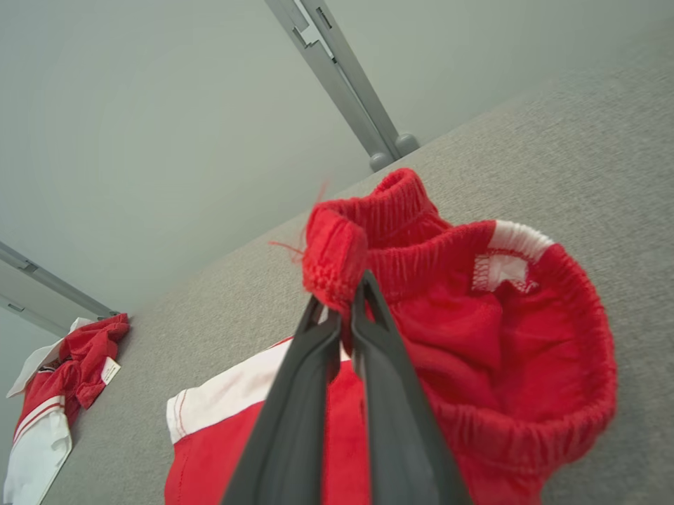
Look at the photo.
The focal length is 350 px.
The direct distance between the point at column 408, row 45 and the ribbed waistband located at column 390, row 203 works out to 48.9 cm.
When the point at column 399, row 36 and the ribbed waistband located at column 390, row 203 are compared by distance to the camera, the closer is the ribbed waistband located at column 390, row 203.
The point at column 398, row 85 lies at a distance from the point at column 399, row 36 of about 7.1 cm.
The camera's distance to the point at column 398, row 85 comes out to 56.4 cm.
In this image, the point at column 188, row 376 is behind the point at column 514, row 398 by roughly 16.3 cm.
The point at column 28, row 128 sits 61.1 cm from the camera.
Of the point at column 408, row 45 and the point at column 657, row 207, the one farther from the camera is the point at column 408, row 45.
